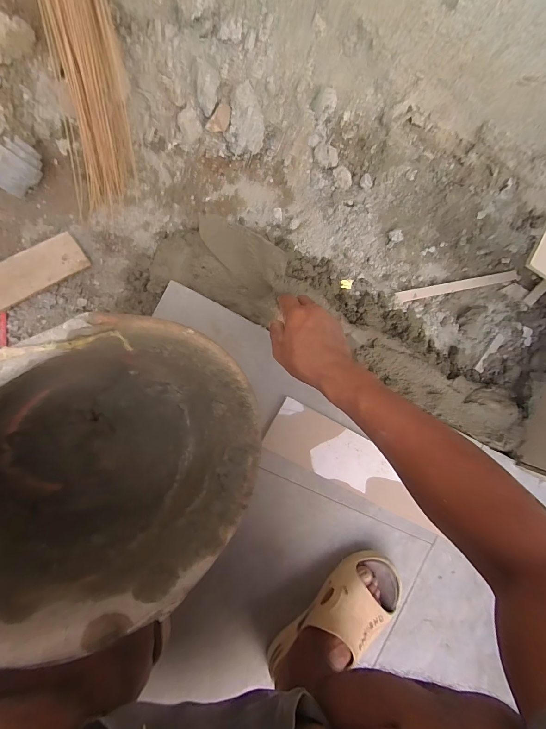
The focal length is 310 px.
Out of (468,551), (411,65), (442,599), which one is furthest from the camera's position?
(442,599)

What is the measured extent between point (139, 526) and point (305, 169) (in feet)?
1.98

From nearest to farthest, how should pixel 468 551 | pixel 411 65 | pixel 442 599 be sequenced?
1. pixel 468 551
2. pixel 411 65
3. pixel 442 599

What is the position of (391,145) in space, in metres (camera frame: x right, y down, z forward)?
(0.205, -0.378, 0.542)

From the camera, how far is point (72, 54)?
0.36 m

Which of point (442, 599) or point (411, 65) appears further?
point (442, 599)

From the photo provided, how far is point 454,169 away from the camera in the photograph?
1.901ft

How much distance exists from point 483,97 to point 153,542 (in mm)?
774

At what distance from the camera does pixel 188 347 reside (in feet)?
1.04

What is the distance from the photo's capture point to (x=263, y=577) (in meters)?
0.52

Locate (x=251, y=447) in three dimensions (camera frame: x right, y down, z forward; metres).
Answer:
(-0.025, 0.097, 0.368)

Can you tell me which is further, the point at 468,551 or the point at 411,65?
the point at 411,65

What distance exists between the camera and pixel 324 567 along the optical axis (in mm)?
533

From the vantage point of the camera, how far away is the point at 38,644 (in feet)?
0.76

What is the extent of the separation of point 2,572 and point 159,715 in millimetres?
232

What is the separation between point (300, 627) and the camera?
501mm

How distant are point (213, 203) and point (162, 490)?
460 millimetres

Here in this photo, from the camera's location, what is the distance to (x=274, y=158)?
1.824 ft

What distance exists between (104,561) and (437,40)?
792 millimetres

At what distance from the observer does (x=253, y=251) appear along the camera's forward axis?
427 mm

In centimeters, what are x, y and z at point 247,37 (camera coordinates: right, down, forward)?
(-4.0, -50.3, 48.4)

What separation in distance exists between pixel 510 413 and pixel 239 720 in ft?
1.98

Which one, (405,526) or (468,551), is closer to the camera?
(468,551)
